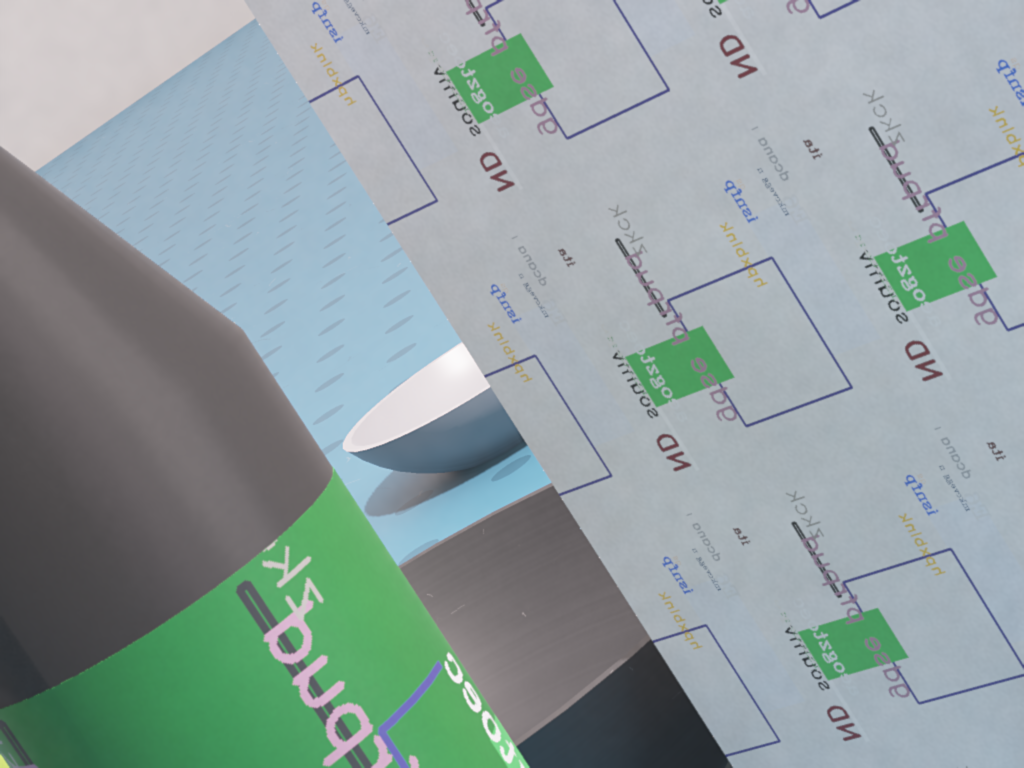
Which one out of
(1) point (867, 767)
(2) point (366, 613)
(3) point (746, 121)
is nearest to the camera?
(2) point (366, 613)

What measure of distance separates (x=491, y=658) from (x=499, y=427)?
0.923 ft

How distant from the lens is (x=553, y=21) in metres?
0.49

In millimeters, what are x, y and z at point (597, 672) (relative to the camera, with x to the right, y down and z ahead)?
(18, 59, 681)

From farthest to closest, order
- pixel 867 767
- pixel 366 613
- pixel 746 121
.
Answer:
pixel 867 767 > pixel 746 121 > pixel 366 613

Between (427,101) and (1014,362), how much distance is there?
0.10 m

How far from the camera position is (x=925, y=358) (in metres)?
0.48

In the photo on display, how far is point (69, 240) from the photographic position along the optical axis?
0.44 metres

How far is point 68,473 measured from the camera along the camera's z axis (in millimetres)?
426

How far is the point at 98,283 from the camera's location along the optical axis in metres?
0.44

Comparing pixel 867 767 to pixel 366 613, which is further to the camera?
pixel 867 767

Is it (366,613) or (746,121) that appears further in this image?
(746,121)

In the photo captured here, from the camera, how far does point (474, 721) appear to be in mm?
456

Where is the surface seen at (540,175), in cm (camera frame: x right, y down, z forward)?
(0.4, -3.2, 50.6)

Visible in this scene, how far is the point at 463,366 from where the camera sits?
1051 millimetres

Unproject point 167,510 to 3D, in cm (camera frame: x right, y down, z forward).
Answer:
(-4.5, 1.6, 43.0)

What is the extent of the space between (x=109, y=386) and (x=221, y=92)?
2.83 meters

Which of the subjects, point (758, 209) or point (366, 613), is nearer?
point (366, 613)

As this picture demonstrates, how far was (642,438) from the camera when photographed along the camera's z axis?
1.712 ft

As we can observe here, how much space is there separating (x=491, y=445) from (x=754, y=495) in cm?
46.9

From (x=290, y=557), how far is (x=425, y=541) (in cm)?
50.9

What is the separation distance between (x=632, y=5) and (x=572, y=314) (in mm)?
58

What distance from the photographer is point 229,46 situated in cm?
389.8
